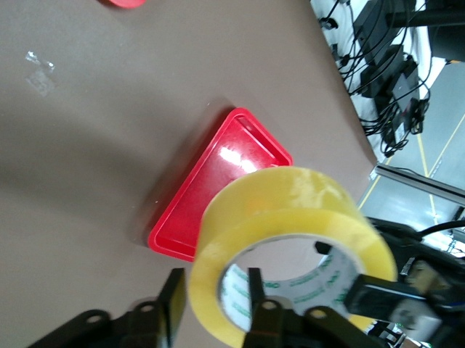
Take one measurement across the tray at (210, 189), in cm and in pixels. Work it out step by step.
Real size ≈ 35.3 cm
Edge pixels: (148, 245), (266, 131)
Apparent size = sqrt((266 - 148)^2 + (245 - 131)^2) = 164 px
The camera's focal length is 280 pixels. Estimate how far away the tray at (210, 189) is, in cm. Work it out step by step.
Distance from the camera = focal length * real size / apparent size = 280 * 35.3 / 164 = 60.3 cm
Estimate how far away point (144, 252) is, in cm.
58.5
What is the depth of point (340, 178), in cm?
101.0
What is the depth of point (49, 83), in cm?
37.9
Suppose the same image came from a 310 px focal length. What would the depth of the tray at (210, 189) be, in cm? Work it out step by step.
Distance from the camera = focal length * real size / apparent size = 310 * 35.3 / 164 = 66.7 cm
